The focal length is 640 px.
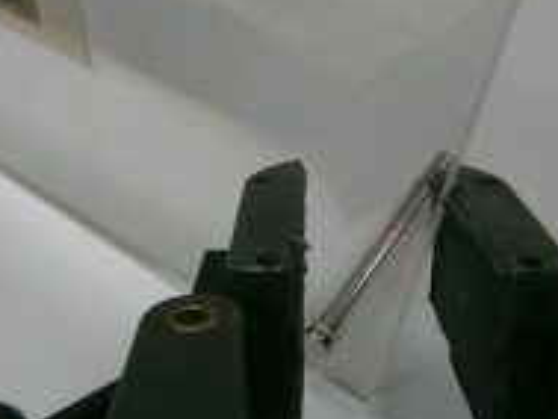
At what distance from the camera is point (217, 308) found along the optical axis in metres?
0.071

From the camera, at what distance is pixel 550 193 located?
16.3cm

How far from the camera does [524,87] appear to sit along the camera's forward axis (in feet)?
0.596

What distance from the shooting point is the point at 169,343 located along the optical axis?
6.6 centimetres

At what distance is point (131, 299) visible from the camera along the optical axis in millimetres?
157

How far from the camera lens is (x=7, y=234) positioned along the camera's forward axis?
169 mm

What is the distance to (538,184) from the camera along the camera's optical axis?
16.5cm

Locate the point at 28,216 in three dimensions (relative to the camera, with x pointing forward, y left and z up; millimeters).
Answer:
(171, 65, -2)

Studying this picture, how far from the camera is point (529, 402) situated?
2.95 inches

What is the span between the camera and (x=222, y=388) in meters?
0.060
